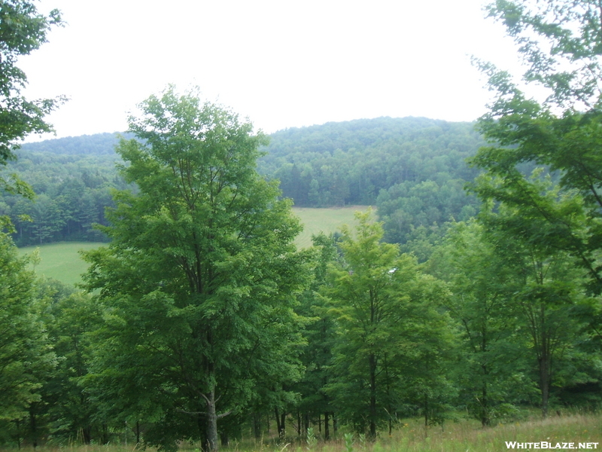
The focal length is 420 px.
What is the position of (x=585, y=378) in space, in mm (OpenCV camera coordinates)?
(13841, 7405, 20172)

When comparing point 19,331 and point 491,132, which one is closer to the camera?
point 491,132

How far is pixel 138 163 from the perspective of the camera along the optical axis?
1077cm

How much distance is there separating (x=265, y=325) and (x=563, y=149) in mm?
8181

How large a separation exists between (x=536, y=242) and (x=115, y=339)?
990 centimetres

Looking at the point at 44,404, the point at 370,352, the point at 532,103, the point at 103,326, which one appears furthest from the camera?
the point at 44,404

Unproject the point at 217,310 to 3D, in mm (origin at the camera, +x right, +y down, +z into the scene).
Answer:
(-1862, 1896, 9297)

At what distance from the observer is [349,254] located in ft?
55.3

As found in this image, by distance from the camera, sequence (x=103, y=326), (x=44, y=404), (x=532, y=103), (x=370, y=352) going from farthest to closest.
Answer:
(x=44, y=404) > (x=370, y=352) > (x=103, y=326) > (x=532, y=103)

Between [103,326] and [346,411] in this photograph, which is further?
[346,411]

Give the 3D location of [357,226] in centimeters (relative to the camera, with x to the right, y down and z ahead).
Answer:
(240, 2, 1755)

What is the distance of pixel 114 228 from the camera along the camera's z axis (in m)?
10.4

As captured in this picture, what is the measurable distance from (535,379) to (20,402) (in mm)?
24273

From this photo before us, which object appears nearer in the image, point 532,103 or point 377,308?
point 532,103

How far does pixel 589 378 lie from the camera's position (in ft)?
65.4

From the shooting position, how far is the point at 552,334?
15641 mm

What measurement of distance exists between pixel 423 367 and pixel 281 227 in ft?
28.1

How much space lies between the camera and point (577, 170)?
26.9 feet

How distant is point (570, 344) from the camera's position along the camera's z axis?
53.7 ft

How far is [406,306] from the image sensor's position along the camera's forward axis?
15766 millimetres

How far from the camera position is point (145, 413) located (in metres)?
10.0

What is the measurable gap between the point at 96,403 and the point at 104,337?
1.90 m

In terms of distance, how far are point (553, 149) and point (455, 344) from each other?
1017 centimetres
